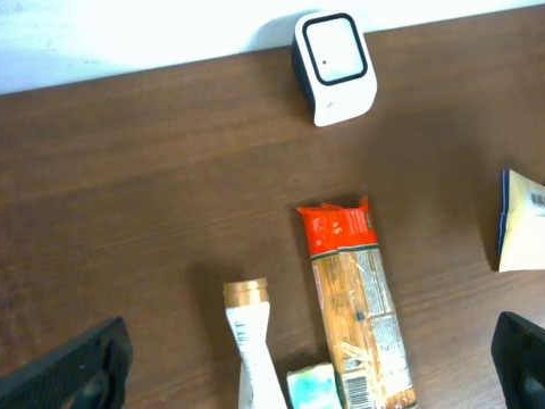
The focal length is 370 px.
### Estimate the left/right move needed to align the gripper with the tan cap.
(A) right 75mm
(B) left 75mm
B

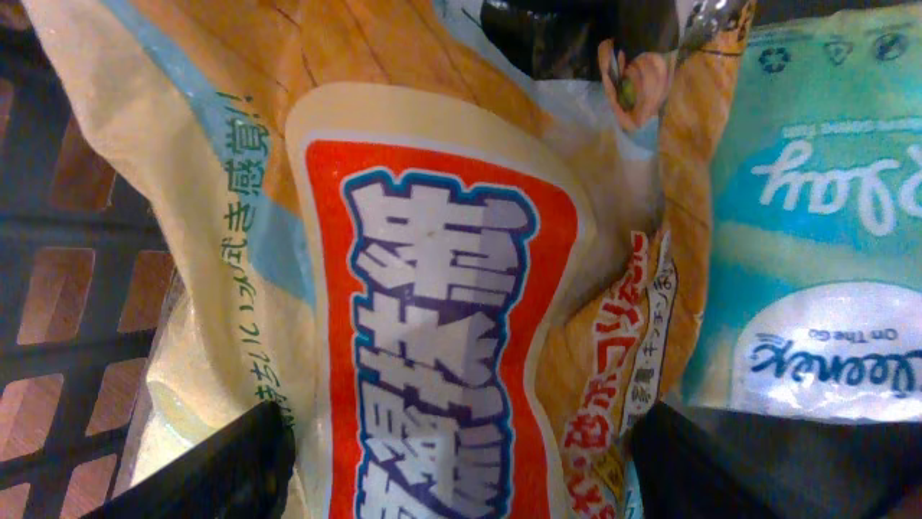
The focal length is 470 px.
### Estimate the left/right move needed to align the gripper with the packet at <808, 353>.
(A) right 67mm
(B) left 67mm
A

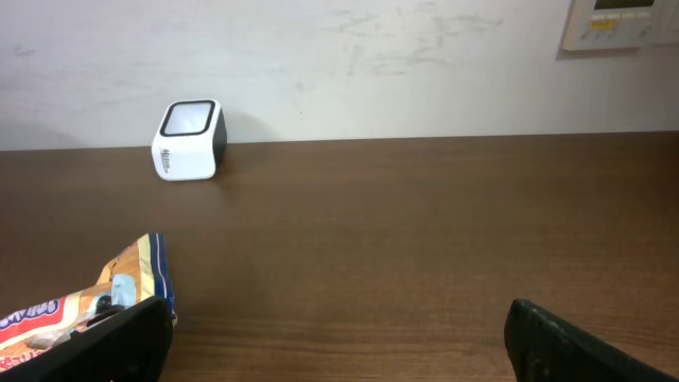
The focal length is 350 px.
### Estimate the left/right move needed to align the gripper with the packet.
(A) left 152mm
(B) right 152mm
A

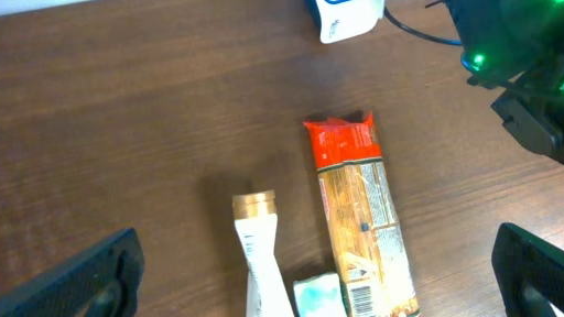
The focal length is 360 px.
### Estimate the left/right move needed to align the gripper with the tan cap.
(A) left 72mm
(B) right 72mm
A

